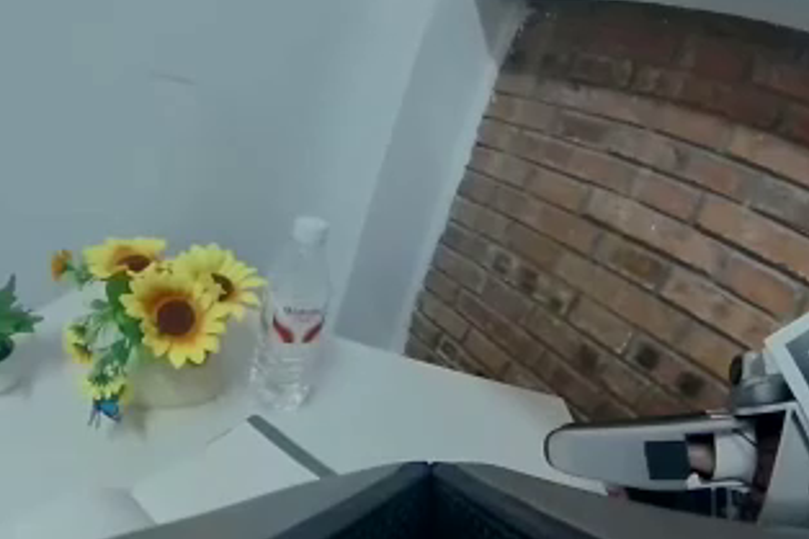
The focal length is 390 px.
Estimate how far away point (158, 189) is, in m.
0.609
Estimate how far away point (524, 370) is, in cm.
72.4
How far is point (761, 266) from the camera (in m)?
0.454
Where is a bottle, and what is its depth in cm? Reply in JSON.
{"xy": [297, 292], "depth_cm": 35.6}
